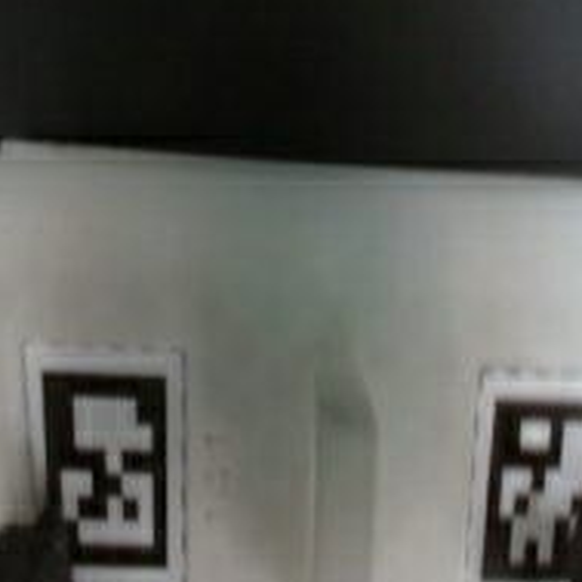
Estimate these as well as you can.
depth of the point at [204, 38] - 8.3 centimetres
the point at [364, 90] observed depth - 8.5 centimetres
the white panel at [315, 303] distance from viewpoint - 7.8 centimetres
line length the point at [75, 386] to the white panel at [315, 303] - 3.8 centimetres
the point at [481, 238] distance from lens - 7.8 centimetres
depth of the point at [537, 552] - 8.6 centimetres
